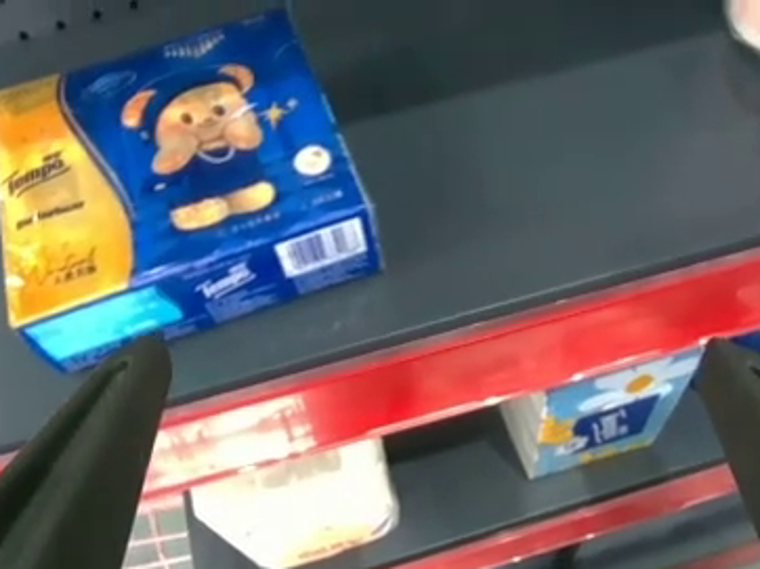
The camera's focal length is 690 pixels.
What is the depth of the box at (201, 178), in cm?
30.3
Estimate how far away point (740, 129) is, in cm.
34.8
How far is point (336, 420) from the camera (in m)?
0.33
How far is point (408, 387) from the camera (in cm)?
32.5
